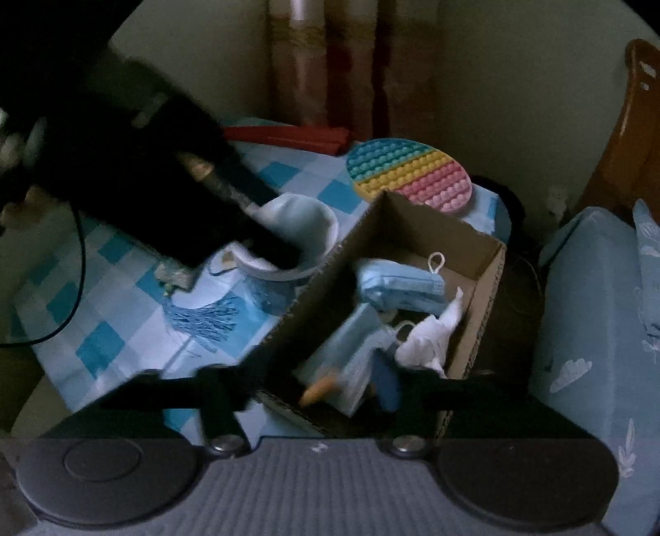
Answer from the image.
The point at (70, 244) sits 14 inches from the camera.
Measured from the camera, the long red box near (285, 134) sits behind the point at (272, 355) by 10 inches.
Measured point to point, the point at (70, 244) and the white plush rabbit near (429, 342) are 20 inches apart.
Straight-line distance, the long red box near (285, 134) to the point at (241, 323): 14 inches.
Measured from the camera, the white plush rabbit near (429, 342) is 9 inches away.
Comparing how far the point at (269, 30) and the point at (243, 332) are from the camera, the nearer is the point at (243, 332).
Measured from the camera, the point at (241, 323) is 11 inches away.
